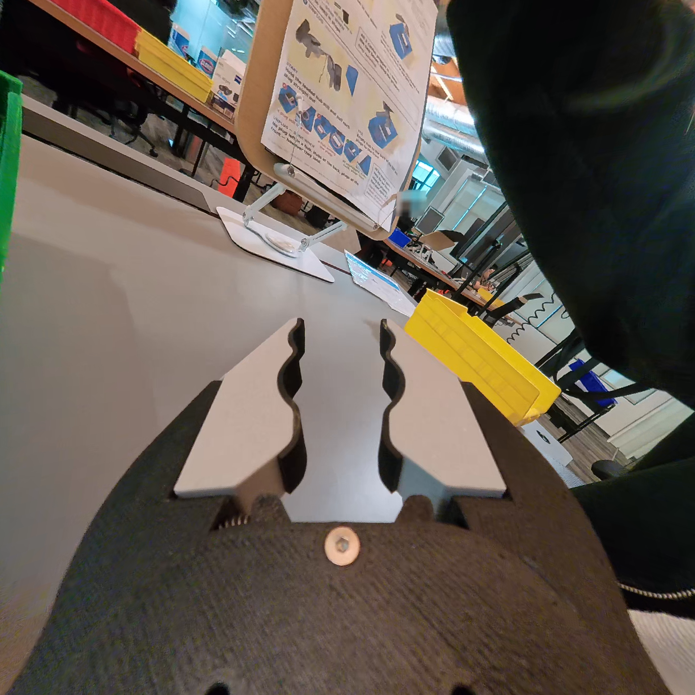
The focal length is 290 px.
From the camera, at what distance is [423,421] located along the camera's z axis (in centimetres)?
7.9

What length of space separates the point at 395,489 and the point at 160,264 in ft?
1.112

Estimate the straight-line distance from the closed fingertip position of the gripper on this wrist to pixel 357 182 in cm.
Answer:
41.9

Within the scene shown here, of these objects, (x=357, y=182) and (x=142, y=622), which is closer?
(x=142, y=622)

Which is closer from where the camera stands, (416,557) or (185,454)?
(416,557)

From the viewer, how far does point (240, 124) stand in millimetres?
366

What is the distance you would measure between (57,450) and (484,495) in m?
0.192

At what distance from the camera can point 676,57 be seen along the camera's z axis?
15.1 cm

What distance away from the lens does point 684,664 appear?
207 mm

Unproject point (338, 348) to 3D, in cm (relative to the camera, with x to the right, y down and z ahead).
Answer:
(-1.2, 0.1, 40.3)

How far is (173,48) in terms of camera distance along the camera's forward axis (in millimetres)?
1560

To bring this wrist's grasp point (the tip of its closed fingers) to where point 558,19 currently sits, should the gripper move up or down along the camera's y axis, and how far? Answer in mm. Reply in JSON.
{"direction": "up", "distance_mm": 154}

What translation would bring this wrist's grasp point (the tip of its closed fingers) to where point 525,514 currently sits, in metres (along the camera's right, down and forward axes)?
(0.036, 0.048, -0.094)

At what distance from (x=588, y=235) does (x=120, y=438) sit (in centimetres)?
32.4

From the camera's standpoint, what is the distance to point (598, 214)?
19.9cm

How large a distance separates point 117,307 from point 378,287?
664 millimetres

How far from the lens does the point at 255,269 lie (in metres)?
0.444

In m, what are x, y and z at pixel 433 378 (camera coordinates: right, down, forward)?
(0.028, 0.010, 0.094)

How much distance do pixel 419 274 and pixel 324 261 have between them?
252.2 cm

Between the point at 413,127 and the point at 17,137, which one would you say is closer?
the point at 17,137

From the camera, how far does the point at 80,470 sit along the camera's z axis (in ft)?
0.468

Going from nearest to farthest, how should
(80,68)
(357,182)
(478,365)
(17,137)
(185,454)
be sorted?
(185,454), (17,137), (357,182), (478,365), (80,68)

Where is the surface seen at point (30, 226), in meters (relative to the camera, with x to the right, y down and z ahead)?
(-0.266, -0.102, 0.245)

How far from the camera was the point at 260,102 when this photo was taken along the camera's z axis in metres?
0.368

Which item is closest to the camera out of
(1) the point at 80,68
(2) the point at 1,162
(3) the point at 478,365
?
(2) the point at 1,162

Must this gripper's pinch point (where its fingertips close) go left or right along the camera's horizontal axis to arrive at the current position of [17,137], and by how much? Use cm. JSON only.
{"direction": "left", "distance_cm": 17.8}

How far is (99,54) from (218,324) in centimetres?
181.7
